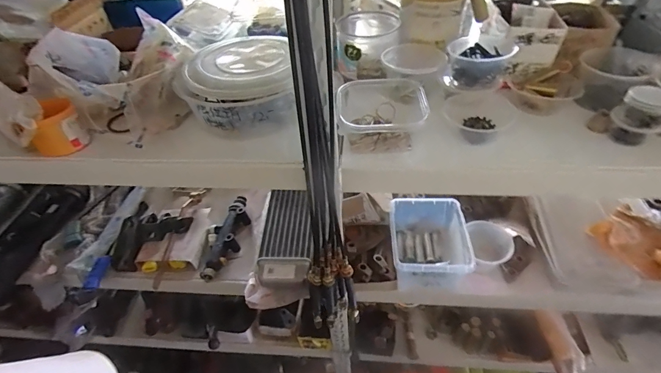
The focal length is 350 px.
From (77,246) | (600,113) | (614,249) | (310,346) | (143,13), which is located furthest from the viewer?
(310,346)

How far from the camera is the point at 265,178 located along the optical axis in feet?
1.923

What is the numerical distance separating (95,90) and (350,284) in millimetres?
563

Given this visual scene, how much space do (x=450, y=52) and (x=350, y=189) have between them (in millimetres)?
300

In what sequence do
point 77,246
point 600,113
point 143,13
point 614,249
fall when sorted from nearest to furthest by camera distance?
point 600,113 → point 143,13 → point 614,249 → point 77,246

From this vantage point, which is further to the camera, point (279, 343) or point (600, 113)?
point (279, 343)

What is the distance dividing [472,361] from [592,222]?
52.1 cm

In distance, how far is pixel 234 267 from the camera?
34.13 inches

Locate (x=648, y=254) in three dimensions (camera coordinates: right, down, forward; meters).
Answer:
(0.651, 0.140, 0.711)

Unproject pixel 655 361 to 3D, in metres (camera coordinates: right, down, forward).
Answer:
(0.921, 0.496, 0.968)

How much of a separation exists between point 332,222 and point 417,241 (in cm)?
32.0

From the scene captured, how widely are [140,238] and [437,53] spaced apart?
2.627 feet

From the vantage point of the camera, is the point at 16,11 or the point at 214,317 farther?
the point at 214,317

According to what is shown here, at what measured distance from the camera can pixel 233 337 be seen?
1.057m

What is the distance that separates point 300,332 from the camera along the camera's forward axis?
102.7 centimetres

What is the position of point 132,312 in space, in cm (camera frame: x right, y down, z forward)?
(-63.2, 40.5, 112.4)

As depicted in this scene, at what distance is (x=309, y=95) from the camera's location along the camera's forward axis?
0.464 metres

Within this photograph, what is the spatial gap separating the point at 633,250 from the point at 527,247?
19.5 cm

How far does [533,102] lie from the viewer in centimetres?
61.6

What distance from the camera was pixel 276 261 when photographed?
74.8 centimetres

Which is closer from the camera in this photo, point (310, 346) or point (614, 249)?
point (614, 249)

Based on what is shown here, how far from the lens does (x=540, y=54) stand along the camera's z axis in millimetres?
636

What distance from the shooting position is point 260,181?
0.591m
